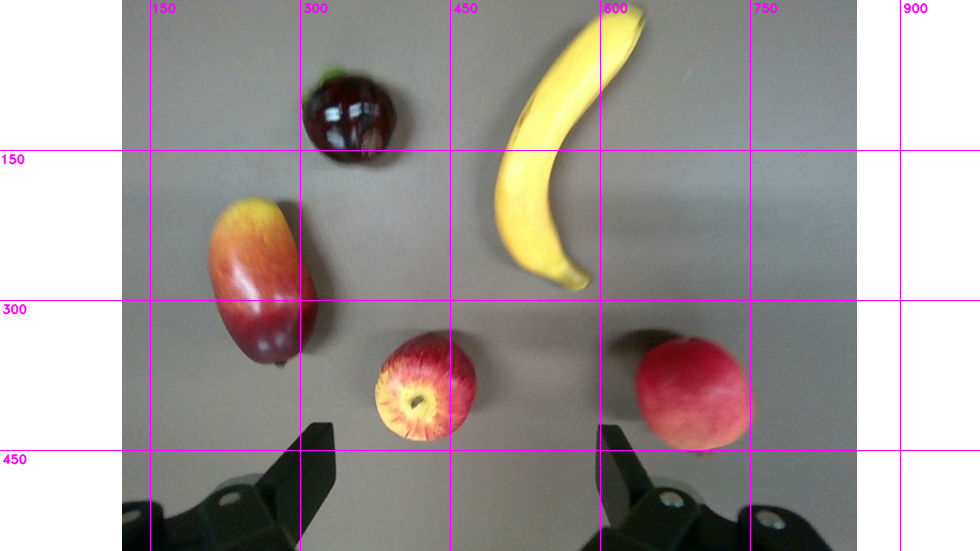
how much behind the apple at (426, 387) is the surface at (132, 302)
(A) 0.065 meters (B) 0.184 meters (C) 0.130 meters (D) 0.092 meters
(A) 0.065 meters
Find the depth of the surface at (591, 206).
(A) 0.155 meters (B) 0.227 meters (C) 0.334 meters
(C) 0.334 meters
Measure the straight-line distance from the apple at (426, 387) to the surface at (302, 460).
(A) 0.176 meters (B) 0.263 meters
(A) 0.176 meters
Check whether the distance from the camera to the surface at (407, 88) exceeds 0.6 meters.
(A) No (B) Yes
(A) No
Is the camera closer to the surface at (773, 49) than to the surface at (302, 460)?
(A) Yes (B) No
(B) No
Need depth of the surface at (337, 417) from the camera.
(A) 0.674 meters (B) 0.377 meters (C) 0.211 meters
(B) 0.377 meters
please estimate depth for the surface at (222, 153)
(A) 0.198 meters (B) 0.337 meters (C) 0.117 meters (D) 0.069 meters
(B) 0.337 meters
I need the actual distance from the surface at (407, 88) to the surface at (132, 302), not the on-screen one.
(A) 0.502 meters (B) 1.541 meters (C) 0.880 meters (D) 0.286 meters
(D) 0.286 meters
